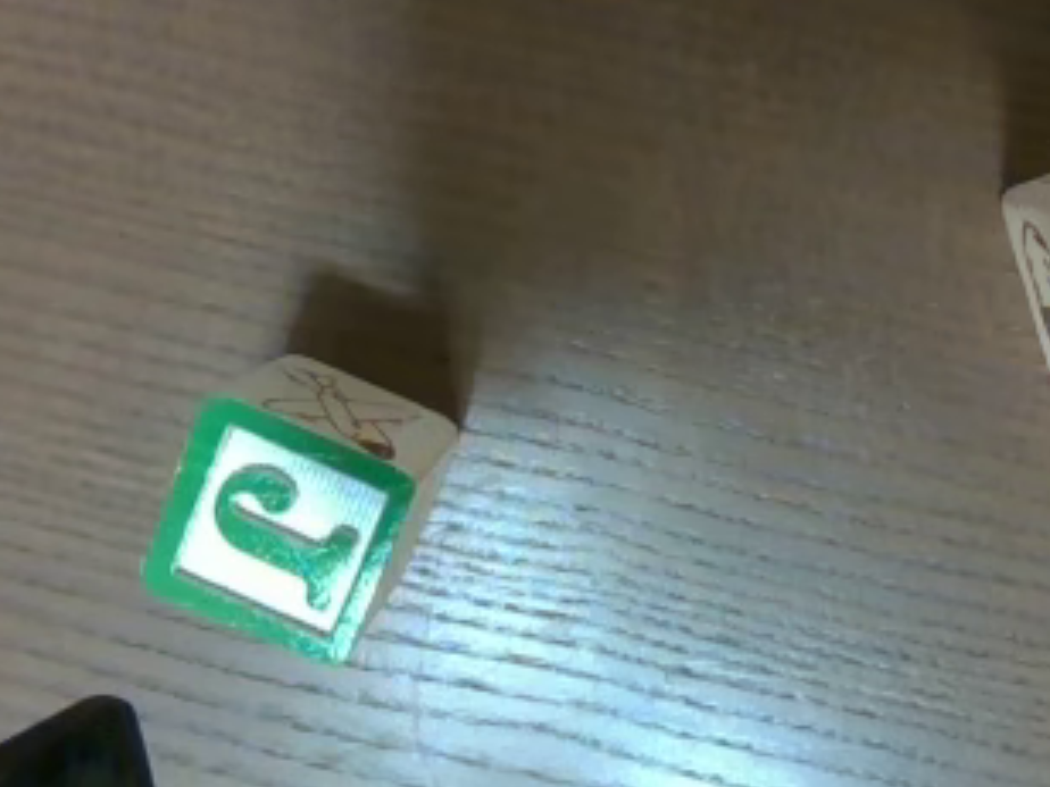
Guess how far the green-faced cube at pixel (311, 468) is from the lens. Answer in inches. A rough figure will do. 6 inches
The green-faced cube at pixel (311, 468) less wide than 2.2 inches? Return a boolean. true
